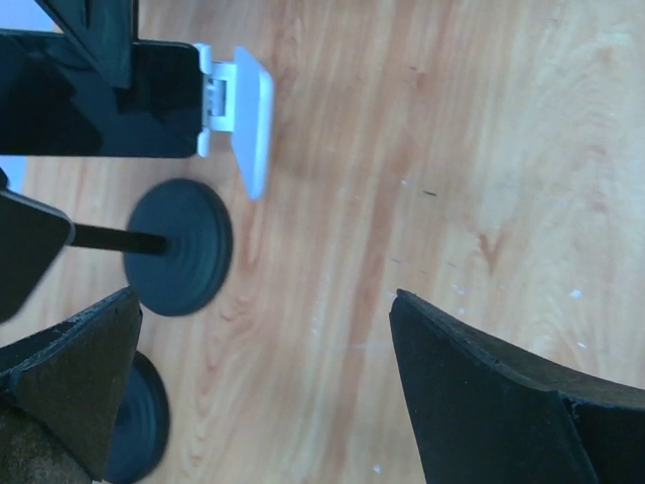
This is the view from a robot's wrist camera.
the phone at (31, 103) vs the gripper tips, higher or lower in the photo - higher
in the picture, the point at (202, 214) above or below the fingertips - above
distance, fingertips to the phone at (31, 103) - 19 centimetres
